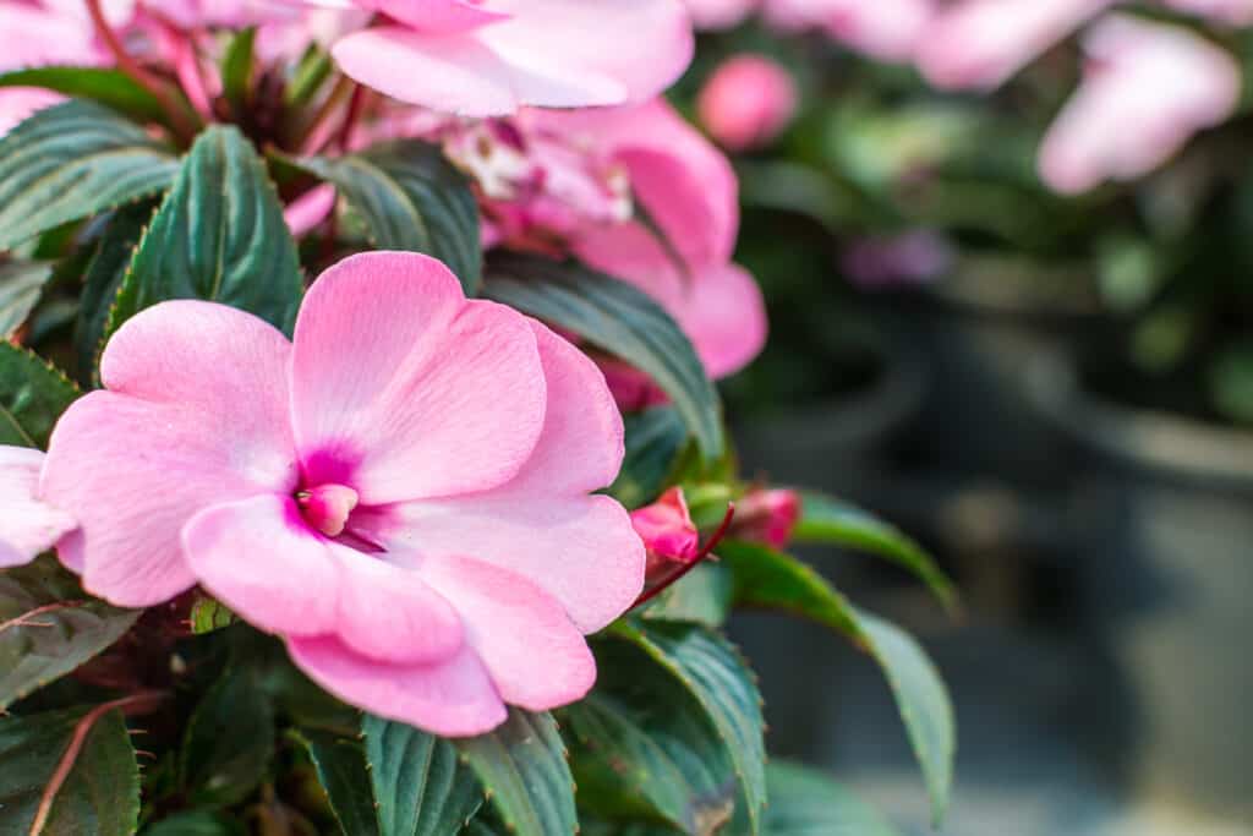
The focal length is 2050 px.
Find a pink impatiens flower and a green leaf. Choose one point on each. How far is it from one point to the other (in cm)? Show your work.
Pink impatiens flower: at (361, 487), depth ≈ 20.9 cm
Green leaf: at (869, 634), depth ≈ 26.2 cm
Offset in the image plane ≈ 6.1 cm
Depth offset = 26.2 − 20.9 = 5.3 cm
Straight-line distance = √(offset in the image plane² + depth offset²) = √(6.1² + 5.3²) = 8.1 cm
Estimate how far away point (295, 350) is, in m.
0.203
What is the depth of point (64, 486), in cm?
19.4
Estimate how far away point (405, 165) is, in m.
0.246
